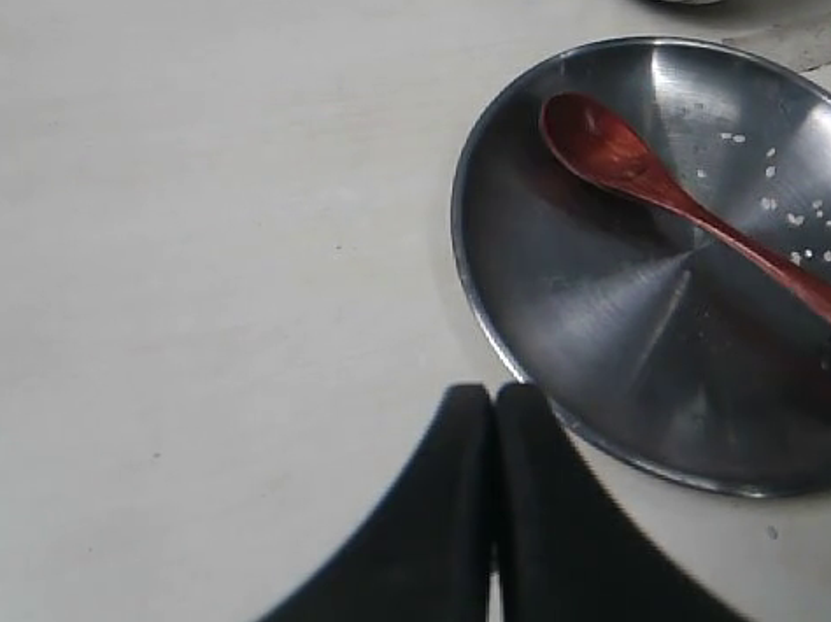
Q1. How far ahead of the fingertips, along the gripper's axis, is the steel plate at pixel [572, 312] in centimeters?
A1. 19

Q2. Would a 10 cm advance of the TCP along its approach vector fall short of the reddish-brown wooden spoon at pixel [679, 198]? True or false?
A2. true

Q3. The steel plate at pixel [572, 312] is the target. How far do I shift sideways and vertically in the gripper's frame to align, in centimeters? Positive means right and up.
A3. +3, -7

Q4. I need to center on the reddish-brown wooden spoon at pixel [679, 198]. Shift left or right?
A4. right

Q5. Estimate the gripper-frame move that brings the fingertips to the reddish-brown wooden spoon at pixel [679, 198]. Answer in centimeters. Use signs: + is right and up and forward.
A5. +8, -4, +23

